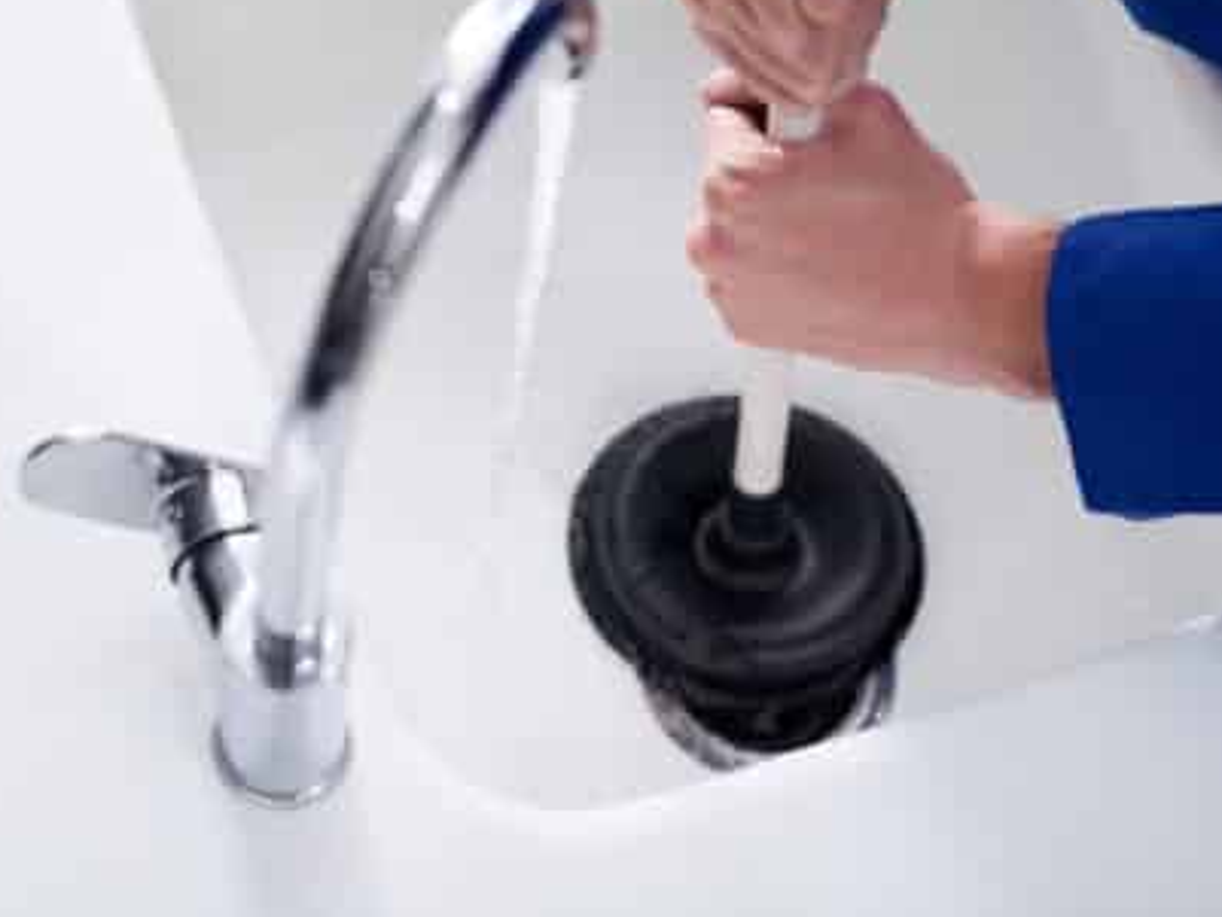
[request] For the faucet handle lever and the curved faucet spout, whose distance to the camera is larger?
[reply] faucet handle lever
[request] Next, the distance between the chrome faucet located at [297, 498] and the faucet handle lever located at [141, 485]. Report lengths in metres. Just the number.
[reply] 0.190
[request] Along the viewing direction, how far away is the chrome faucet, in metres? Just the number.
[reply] 1.088
